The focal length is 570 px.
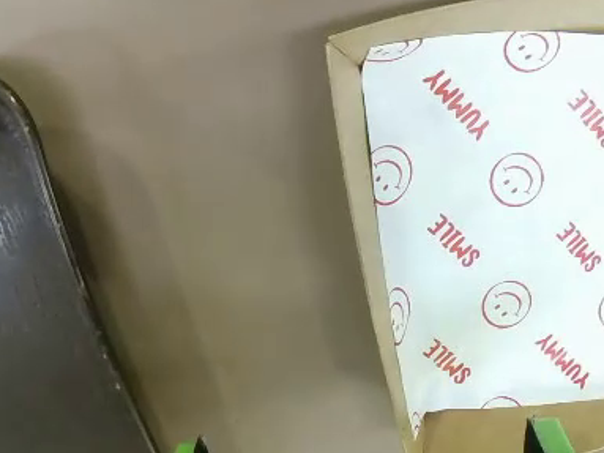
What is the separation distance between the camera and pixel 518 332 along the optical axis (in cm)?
18.9

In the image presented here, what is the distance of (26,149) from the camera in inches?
6.93

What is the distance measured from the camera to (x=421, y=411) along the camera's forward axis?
199mm

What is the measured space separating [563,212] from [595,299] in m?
0.037

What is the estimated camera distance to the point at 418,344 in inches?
7.58

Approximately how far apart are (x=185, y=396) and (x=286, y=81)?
118 mm

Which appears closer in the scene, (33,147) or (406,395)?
(33,147)

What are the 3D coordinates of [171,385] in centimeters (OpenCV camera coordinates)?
(-4.9, 5.8, 20.2)

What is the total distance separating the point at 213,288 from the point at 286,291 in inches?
0.97

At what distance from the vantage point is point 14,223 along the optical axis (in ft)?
0.605

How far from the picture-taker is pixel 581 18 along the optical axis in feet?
0.508

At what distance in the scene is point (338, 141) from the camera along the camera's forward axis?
162 millimetres

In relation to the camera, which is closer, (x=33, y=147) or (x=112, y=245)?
(x=33, y=147)

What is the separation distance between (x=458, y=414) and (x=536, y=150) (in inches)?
3.93

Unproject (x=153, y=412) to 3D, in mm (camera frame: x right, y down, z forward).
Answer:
(-58, 70, 206)

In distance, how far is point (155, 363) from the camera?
0.200 m

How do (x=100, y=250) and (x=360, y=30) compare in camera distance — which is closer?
(x=360, y=30)

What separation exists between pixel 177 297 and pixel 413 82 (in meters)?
0.105

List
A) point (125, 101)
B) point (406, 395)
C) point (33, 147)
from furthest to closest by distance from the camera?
1. point (406, 395)
2. point (125, 101)
3. point (33, 147)

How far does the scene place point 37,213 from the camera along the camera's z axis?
0.183 m

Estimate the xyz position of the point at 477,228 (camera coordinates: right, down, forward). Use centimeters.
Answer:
(5.6, 0.0, 17.9)

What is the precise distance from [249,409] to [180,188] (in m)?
0.085

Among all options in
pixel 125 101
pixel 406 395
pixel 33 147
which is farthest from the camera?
pixel 406 395
